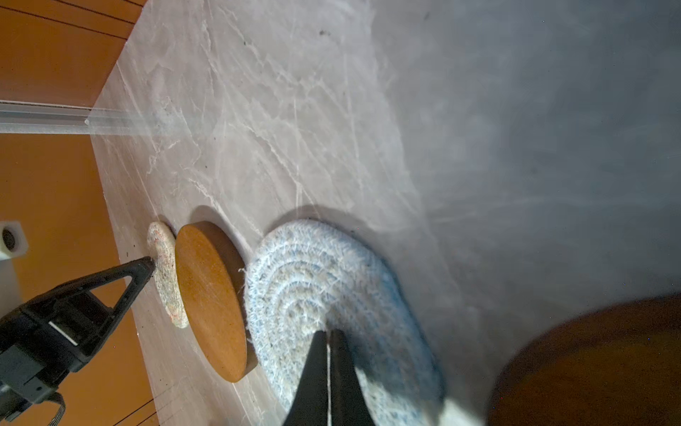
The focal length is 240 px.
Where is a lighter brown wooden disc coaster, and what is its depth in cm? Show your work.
Pixel: (209, 262)
Endpoints: (204, 221), (224, 378)
Span in the image = √((224 − 204)² + (378 − 221)²) = 158 px
Real span ≈ 10.7 cm
Distance = focal length × real span / span in the image = 240 × 10.7 / 158 = 16.3 cm
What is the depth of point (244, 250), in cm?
14.6
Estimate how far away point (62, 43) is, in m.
0.263
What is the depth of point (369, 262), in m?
0.083
